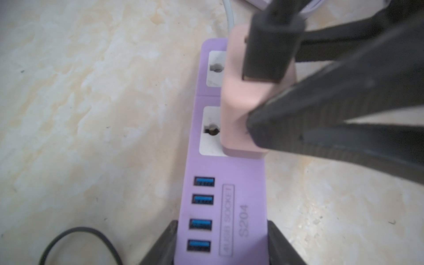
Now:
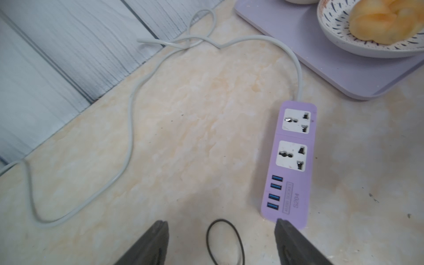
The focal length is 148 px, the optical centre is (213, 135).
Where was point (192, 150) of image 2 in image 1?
[40, 130]
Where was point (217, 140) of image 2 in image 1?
[94, 103]
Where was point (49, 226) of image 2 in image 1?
out of view
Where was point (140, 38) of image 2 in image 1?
out of view
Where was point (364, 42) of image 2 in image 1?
out of view
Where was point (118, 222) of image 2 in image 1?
out of view
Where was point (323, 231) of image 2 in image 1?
[273, 206]
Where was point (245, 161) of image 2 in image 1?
[144, 129]
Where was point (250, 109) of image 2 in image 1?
[150, 48]
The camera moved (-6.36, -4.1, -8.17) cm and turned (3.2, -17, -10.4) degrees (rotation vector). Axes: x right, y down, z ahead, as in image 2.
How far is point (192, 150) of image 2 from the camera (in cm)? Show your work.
Match in image 1: (40, 130)
Lens distortion: small
With the camera's turn undone = (40, 130) rotated by (-3.2, 17, 10.4) degrees = (121, 118)
Disparity in x = 121 − 192 = -71 px
Pixels from centre = 121 − 213 = -92 px
Depth = (focal length × move right − pixels from centre × move ahead) ÷ disparity = (148 × (-6.36) − (-92) × (-8.17)) ÷ (-71) = (-941.28 − 751.64) ÷ (-71) = -1692.92 ÷ (-71) = 23.8 cm
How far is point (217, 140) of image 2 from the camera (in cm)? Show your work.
Match in image 1: (94, 103)
Lens distortion: small
With the camera's turn undone = (94, 103) rotated by (-3.2, 17, 10.4) degrees = (160, 102)
Disparity in x = 160 − 217 = -57 px
Pixels from centre = 160 − 213 = -53 px
Depth = (focal length × move right − pixels from centre × move ahead) ÷ disparity = (148 × (-6.36) − (-53) × (-8.17)) ÷ (-57) = (-941.28 − 433.01) ÷ (-57) = -1374.29 ÷ (-57) = 24.1 cm
